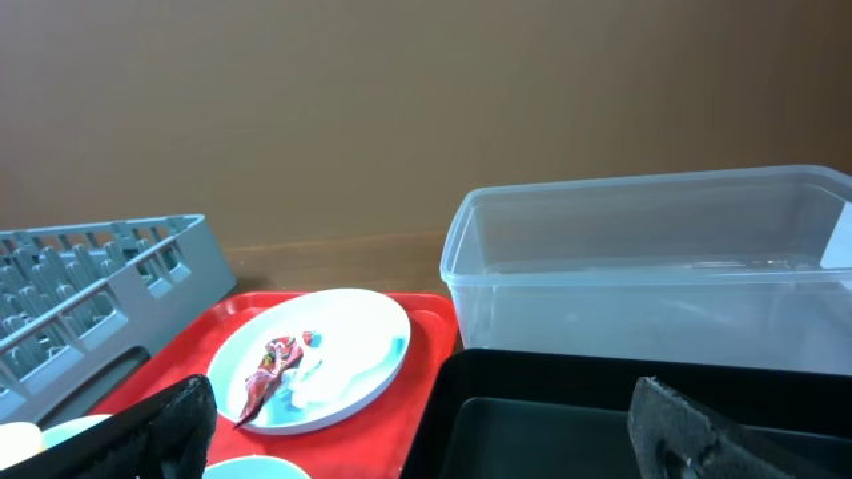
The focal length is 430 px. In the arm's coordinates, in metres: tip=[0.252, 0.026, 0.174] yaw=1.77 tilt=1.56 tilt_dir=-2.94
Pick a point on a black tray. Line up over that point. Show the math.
Black tray: at (525, 419)
Going straight down, the gripper lands: below the picture
Gap right in the picture ≈ 0.044 m
Gap up in the picture ≈ 0.153 m
Picture right, in the arm's axes = (cos(yaw), sin(yaw)) = (cos(1.77), sin(1.77)) = (-0.198, 0.980)
Picture up, in the arm's axes = (-sin(yaw), cos(yaw)) = (-0.980, -0.198)
Move = gap right × picture right + gap up × picture up = 0.044 × (-0.198, 0.980) + 0.153 × (-0.980, -0.198) = (-0.159, 0.013) m
Goal = tip + move = (0.252, 0.026) + (-0.159, 0.013) = (0.093, 0.039) m
Length of the move = √((-0.159)² + 0.013²) = 0.160 m
Lined up before the move (within 0.02 m)? 0.160 ≥ 0.02, so no
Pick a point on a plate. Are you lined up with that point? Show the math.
Plate: at (356, 319)
Going straight down, the gripper lands: below the picture
Gap right in the picture ≈ -0.098 m
Gap up in the picture ≈ 0.291 m
Picture right, in the arm's axes = (cos(yaw), sin(yaw)) = (cos(1.77), sin(1.77)) = (-0.198, 0.980)
Picture up, in the arm's axes = (-sin(yaw), cos(yaw)) = (-0.980, -0.198)
Move = gap right × picture right + gap up × picture up = -0.098 × (-0.198, 0.980) + 0.291 × (-0.980, -0.198) = (-0.266, -0.154) m
Goal = tip + move = (0.252, 0.026) + (-0.266, -0.154) = (-0.014, -0.128) m
Length of the move = √((-0.266)² + (-0.154)²) = 0.307 m
Lined up (within 0.02 m)? 0.307 ≥ 0.02, so no
